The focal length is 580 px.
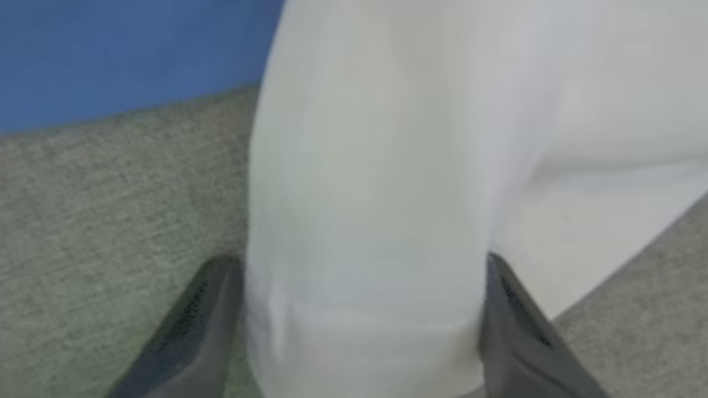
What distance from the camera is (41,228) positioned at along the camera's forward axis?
102mm

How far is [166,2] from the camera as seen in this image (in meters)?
0.100

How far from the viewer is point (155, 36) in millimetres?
101

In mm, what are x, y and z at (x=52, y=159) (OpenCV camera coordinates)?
(-54, -7, 102)

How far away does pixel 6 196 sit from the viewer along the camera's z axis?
0.102 metres

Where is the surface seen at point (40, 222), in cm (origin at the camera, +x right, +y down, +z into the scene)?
(-5.7, 0.4, 10.2)

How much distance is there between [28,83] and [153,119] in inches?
0.87

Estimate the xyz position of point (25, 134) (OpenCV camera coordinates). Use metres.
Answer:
(-0.059, -0.012, 0.102)

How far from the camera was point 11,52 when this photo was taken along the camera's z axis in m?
0.099

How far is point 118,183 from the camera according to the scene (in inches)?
4.05

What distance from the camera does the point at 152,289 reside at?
0.104m

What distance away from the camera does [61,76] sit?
0.101m

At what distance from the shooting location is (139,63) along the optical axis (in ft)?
0.332
